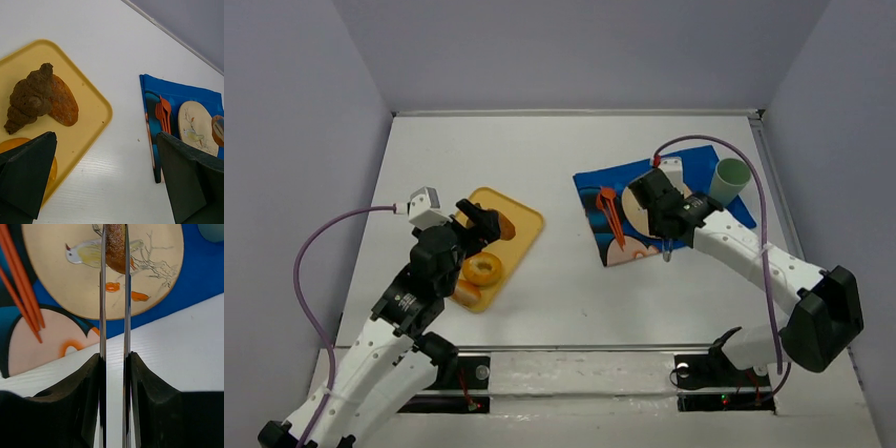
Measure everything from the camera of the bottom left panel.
[request] From the wrist camera view, is the bird-patterned plate @ (68, 277) on the gripper's left side? Return a boolean.
[reply] True
[request] Gripper pointing at the bread @ (115, 244) with under 1.2 inches of offset from its axis? Return a boolean.
[reply] False
[request] 1 inch forward along the gripper axis — would that still leave it short of the bread @ (115, 244)? Return a boolean.
[reply] True
[request] How far must the end effector move forward until its tips are level with the bird-patterned plate @ (68, 277)? I need it in inches. Just the number.
[reply] 5.0
